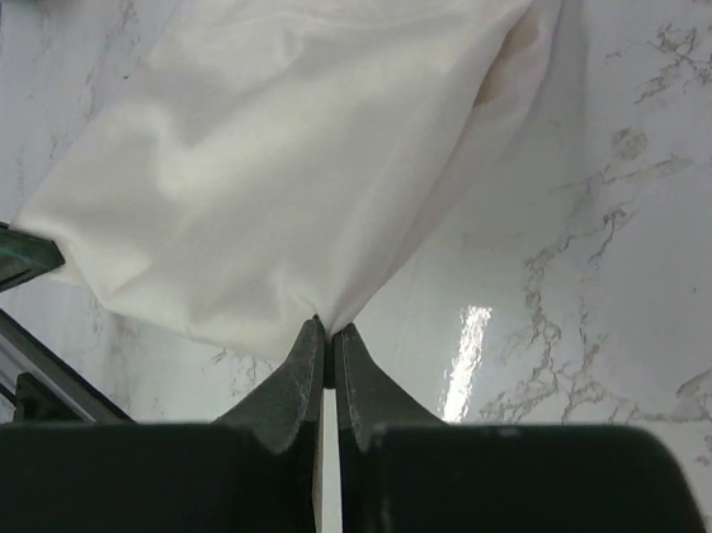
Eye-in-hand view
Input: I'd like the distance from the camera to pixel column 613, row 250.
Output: 21 centimeters
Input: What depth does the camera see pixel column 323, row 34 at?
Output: 24 centimeters
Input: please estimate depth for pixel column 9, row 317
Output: 57 centimeters
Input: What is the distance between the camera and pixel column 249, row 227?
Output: 22 centimeters
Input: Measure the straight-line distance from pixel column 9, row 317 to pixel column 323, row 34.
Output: 54 centimeters
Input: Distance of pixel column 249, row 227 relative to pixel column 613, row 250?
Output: 15 centimeters
